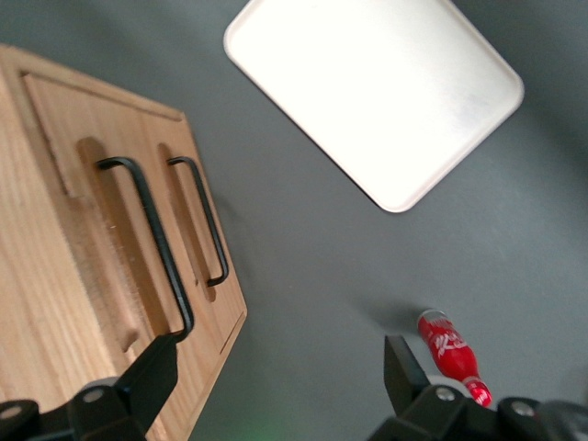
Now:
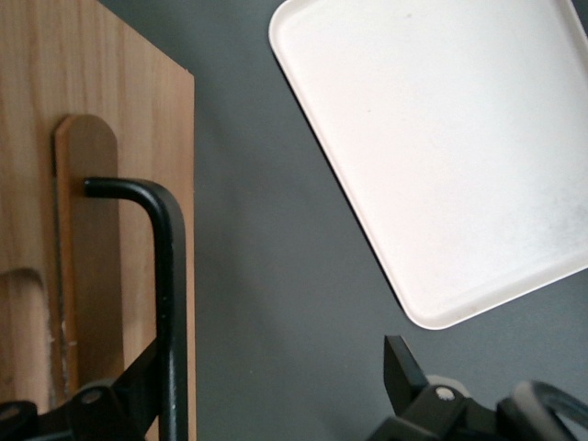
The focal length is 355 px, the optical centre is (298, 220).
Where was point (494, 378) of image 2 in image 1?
[456, 232]
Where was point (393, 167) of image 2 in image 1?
[338, 110]
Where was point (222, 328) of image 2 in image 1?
[260, 261]
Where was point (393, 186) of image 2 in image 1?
[342, 122]
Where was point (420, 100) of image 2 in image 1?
[340, 59]
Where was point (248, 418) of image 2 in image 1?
[298, 320]
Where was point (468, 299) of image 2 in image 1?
[419, 183]
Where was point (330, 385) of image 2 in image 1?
[347, 276]
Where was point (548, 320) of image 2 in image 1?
[477, 179]
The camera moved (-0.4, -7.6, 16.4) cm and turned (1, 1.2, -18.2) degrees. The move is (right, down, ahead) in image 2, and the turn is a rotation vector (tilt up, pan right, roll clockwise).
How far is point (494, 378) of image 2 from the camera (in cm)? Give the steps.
In image 1: (456, 232)
Lens distortion: small
With the camera's turn undone = (456, 232) rotated by (-1, -1.2, 18.2) degrees = (435, 285)
Shift in y = 285 - 378 = -93 px
Pixels from centre = 285 - 220 = 65 px
Depth = (focal length * move down - pixels from centre * move ahead) / shift = (355 * (-7.6) - 65 * 16.4) / (-93) = (-2698 - 1066) / (-93) = -3764 / (-93) = 40.5 cm
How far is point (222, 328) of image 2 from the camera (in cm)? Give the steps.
In image 1: (260, 261)
Lens distortion: small
With the camera's turn undone = (260, 261) rotated by (-1, -1.2, 18.2) degrees = (241, 252)
Shift in y = 252 - 328 = -76 px
Pixels from centre = 252 - 220 = 32 px
Depth = (focal length * move down - pixels from centre * move ahead) / shift = (355 * (-7.6) - 32 * 16.4) / (-76) = (-2698 - 524.8) / (-76) = -3222.8 / (-76) = 42.4 cm
